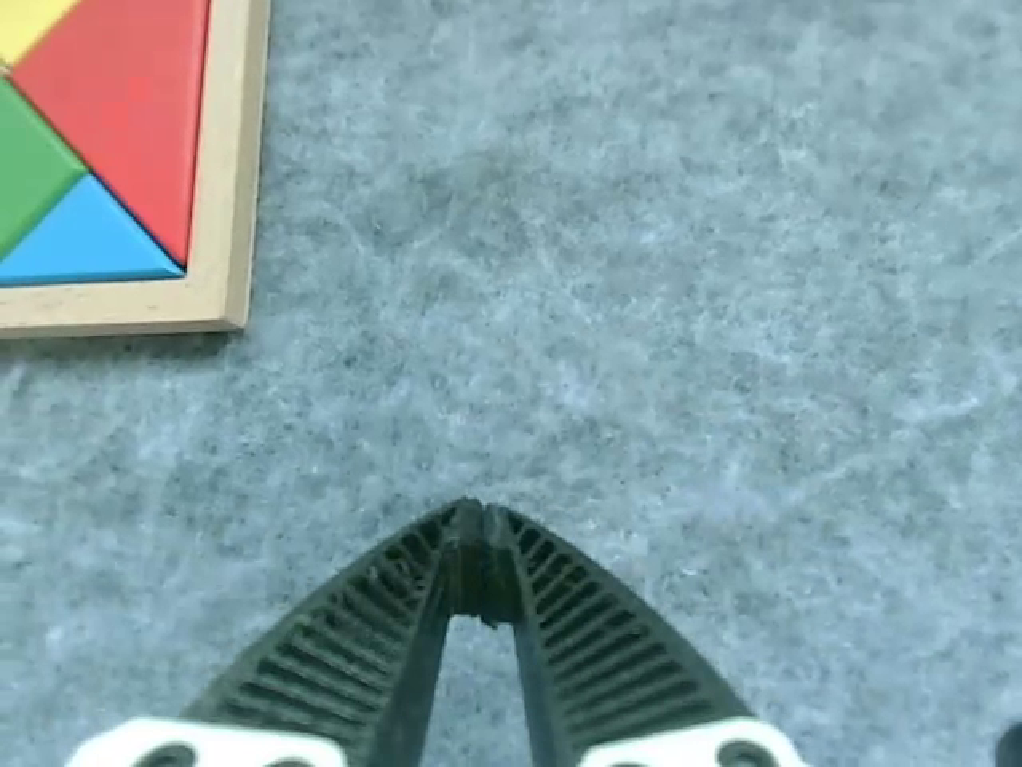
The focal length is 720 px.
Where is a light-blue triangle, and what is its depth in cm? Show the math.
Pixel: (87, 240)
Endpoints: (86, 176), (91, 282)
Span in the image = √((91 − 86)² + (282 − 176)²) = 106 px
Physical span ≈ 2.4 cm
Distance = focal length × physical span ÷ span in the image = 720 × 2.4 ÷ 106 = 16.3 cm
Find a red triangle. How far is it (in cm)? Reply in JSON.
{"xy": [115, 72], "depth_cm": 15.9}
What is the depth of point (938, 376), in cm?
13.0
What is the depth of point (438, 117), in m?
0.155
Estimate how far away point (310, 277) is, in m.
0.153
